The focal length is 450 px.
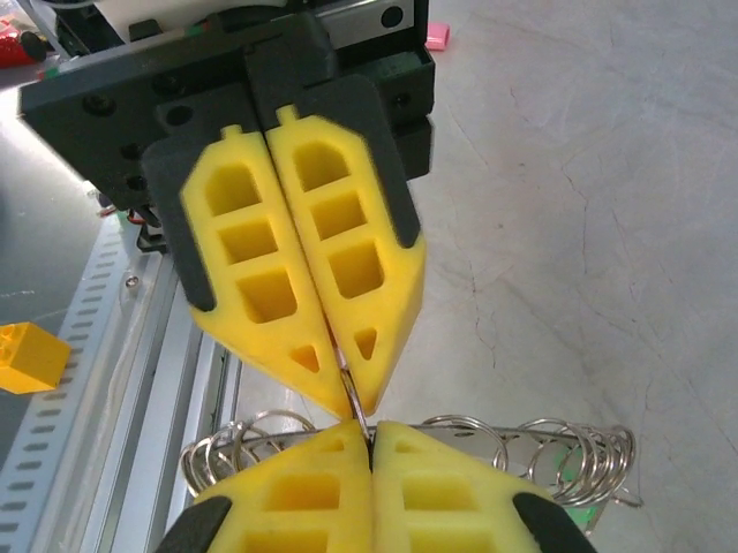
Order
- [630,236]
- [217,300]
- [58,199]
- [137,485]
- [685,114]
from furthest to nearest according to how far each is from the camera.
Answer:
[58,199], [685,114], [630,236], [137,485], [217,300]

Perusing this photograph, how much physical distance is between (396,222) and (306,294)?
24 millimetres

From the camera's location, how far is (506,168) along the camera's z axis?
0.334m

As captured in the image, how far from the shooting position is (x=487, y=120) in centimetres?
36.8

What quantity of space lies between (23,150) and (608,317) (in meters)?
0.584

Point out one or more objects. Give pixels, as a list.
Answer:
- keyring [486, 438]

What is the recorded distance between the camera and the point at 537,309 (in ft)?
0.875

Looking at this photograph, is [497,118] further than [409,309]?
Yes

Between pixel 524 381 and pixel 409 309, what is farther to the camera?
pixel 524 381

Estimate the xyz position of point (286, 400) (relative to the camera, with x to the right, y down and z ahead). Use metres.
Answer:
(-0.046, 0.072, 0.268)

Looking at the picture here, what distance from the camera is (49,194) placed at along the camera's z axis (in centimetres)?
43.3

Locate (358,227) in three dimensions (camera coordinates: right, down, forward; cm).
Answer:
(-0.1, -1.0, 9.3)

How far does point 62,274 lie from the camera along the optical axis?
0.366m

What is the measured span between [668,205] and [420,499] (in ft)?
0.976

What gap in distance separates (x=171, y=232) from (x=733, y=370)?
0.269 metres

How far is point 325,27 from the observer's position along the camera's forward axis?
0.116 metres

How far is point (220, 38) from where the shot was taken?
10.3cm

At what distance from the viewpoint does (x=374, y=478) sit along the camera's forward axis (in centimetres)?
6.8
